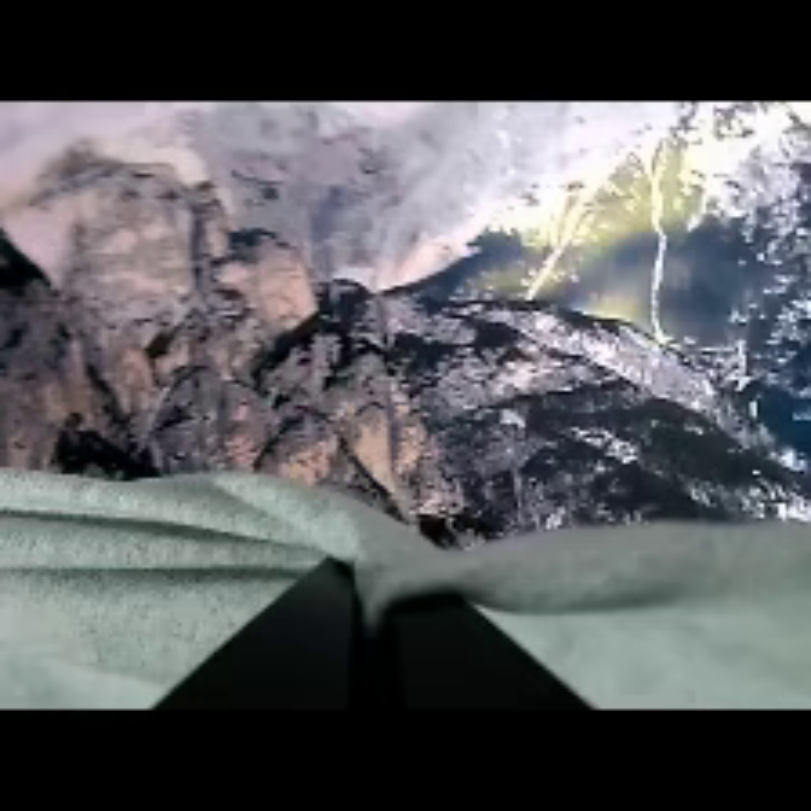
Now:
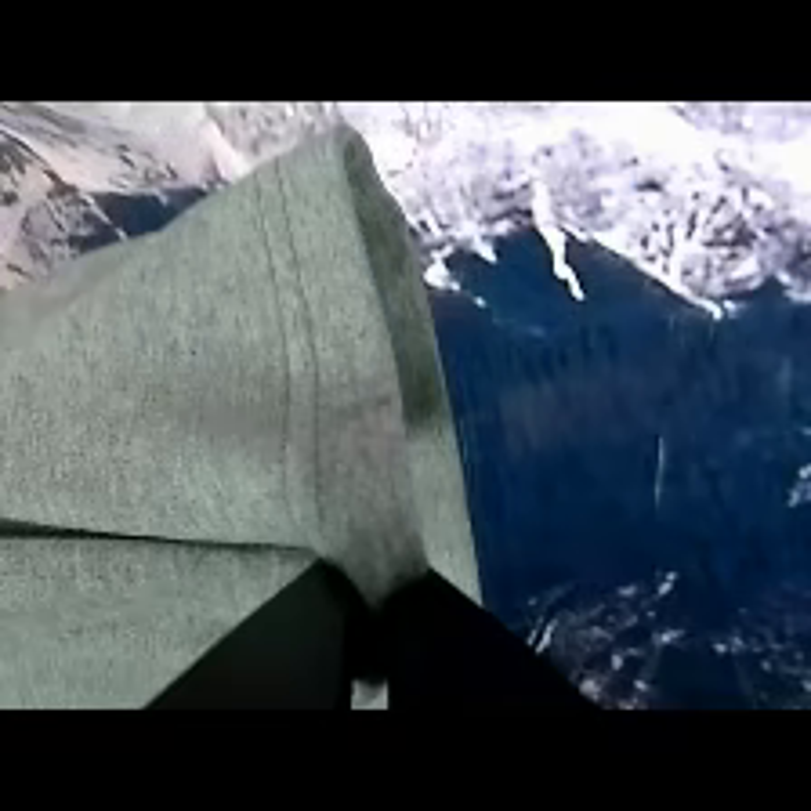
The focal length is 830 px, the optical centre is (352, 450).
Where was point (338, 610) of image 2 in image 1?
on the gripper
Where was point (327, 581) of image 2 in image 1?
on the gripper
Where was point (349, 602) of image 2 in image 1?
on the gripper
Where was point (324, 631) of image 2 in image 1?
on the gripper
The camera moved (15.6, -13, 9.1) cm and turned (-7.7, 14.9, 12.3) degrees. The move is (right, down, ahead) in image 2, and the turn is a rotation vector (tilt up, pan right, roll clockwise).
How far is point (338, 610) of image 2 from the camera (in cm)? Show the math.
In image 1: it moves with the camera, so can't triangulate
Depth ≈ 12.9 cm
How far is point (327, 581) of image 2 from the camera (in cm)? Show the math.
In image 1: it moves with the camera, so can't triangulate
Depth ≈ 14.0 cm
